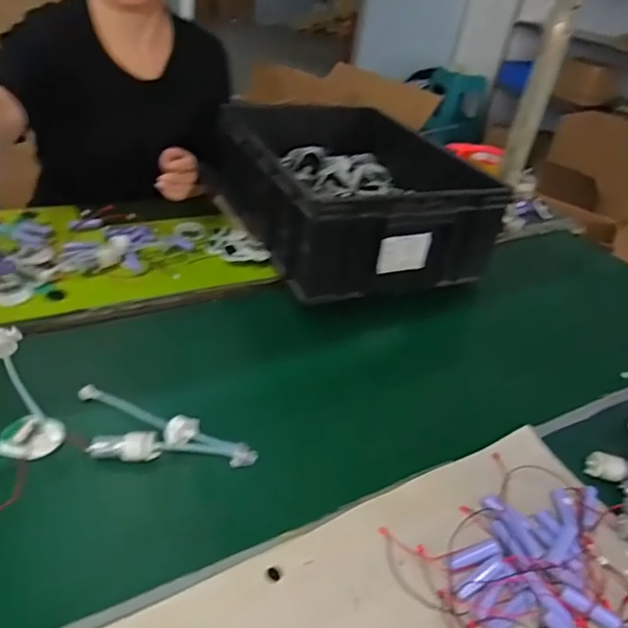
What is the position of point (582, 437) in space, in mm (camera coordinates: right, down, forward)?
(344, 158, 719)

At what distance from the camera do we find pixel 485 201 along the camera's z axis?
852 mm

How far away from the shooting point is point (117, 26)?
38.56 inches

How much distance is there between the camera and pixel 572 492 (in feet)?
1.936

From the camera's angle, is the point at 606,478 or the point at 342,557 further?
the point at 606,478

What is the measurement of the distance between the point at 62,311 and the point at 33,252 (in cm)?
11.6

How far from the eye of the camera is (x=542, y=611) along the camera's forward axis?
487 mm

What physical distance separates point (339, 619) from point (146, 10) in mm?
1014

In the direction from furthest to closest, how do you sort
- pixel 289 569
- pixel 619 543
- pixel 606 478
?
1. pixel 606 478
2. pixel 619 543
3. pixel 289 569

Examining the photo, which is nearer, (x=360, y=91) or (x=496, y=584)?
(x=496, y=584)

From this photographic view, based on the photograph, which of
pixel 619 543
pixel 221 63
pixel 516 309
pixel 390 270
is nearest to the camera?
pixel 619 543

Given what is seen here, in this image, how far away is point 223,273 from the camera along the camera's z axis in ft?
2.926

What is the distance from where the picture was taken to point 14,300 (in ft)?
2.475

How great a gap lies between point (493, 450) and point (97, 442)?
0.432 meters

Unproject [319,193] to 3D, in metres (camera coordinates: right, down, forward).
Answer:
(0.011, -0.249, 1.155)

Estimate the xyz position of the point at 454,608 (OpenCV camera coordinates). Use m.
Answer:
(0.121, 0.254, 0.483)

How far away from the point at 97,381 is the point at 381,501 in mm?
602

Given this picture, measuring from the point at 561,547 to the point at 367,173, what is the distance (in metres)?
0.829

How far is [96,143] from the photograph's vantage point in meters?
1.023

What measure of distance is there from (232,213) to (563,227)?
2.462 ft

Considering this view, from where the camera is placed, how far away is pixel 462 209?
852 millimetres

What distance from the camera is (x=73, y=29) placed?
964mm

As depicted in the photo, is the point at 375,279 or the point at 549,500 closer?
the point at 549,500
